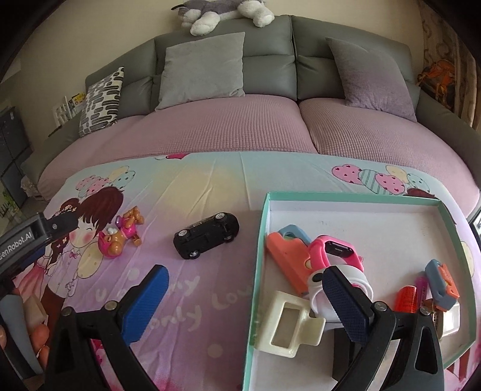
**Horizontally in the photo, is the path from the black toy car at (x=219, y=228) to the pink cover at (x=343, y=130) to the right or to the left?**
right

**which direction in depth does the pink cover at (x=343, y=130) travel to get to the black toy car at (x=219, y=228): farther from the camera or closer to it?**
closer

**For the pink cover at (x=343, y=130) to reach the black toy car at (x=219, y=228), which vertical direction in the image does it need to move?**
down

**The teal-rimmed white box at (x=329, y=204) stays put; to reach it, must the pink cover at (x=343, y=130) move farther from the camera or closer to it?**
closer

**answer left or right: which way must the teal-rimmed white box at (x=329, y=204) move to be horizontally centred in the image?**
left

**To put the teal-rimmed white box at (x=329, y=204) at the pink cover at (x=343, y=130), which way in the frame must it move? Answer with up or down.**
up

